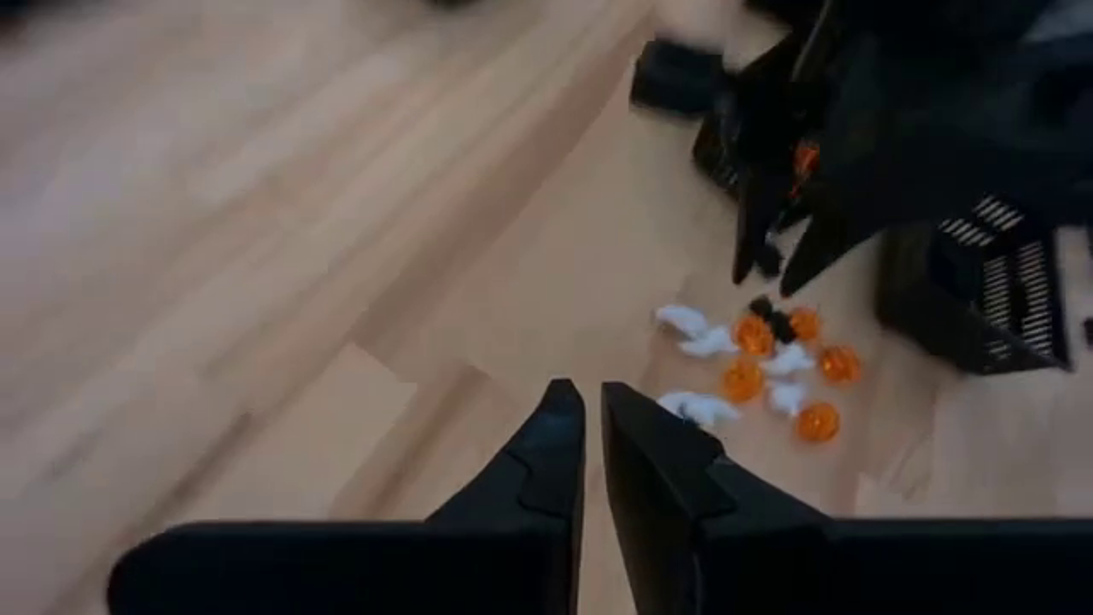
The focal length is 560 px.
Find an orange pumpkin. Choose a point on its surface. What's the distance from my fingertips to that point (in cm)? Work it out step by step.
Where the fingertips would meet: at (601, 409), depth ≈ 11.0 cm
Orange pumpkin: at (817, 419), depth ≈ 31.4 cm
Forward = object depth - fingertip depth = 31.4 - 11.0 = 20.4 cm
Right of the fingertips ≈ 14.2 cm
Down from the fingertips ≈ 4.2 cm
Total distance = sqrt(forward^2 + right^2 + down^2) = sqrt(20.4^2 + 14.2^2 + 4.2^2) = 25.2 cm
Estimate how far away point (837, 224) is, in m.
0.247
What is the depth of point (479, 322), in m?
0.292
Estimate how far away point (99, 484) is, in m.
0.210
